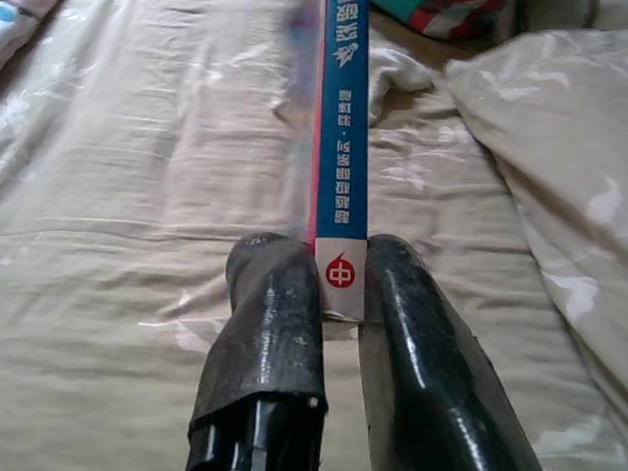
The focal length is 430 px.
**Question:** Quick one: depth of the point at <76, 140>? Roughly is fine. Use a full sentence.
**Answer:** The image puts the point at <76, 140> at a depth of 20 inches.

**Question:** Quick one: depth of the point at <243, 167>? Roughly is fine. Use a full sentence.
**Answer:** The image puts the point at <243, 167> at a depth of 19 inches.

**Question:** Quick one: depth of the point at <74, 362>? Roughly is fine. Use a full sentence.
**Answer:** The image puts the point at <74, 362> at a depth of 14 inches.

**Question:** Quick one: depth of the point at <436, 119>? Roughly is fine. Use a full sentence.
**Answer:** The image puts the point at <436, 119> at a depth of 21 inches.

**Question:** Quick one: depth of the point at <344, 315>? Roughly is fine. Use a full sentence.
**Answer:** The image puts the point at <344, 315> at a depth of 3 inches.

